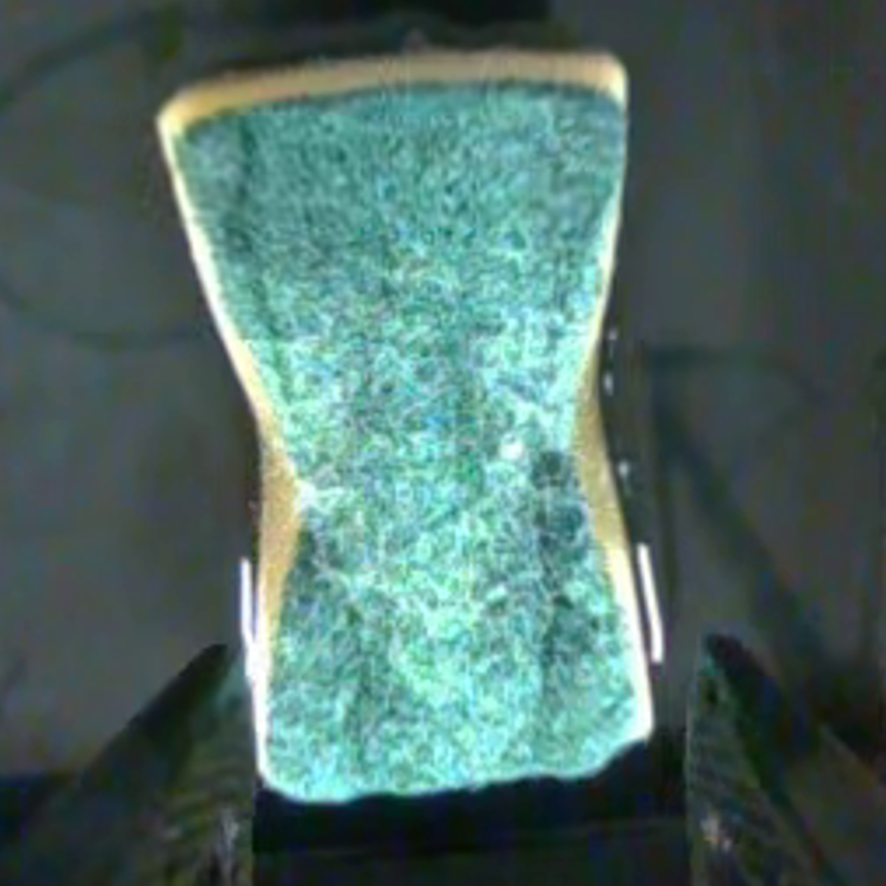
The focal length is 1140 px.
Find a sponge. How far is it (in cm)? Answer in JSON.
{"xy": [421, 439], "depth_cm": 13.6}
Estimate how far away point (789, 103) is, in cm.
15.5
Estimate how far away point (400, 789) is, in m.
0.149
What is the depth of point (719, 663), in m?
0.089
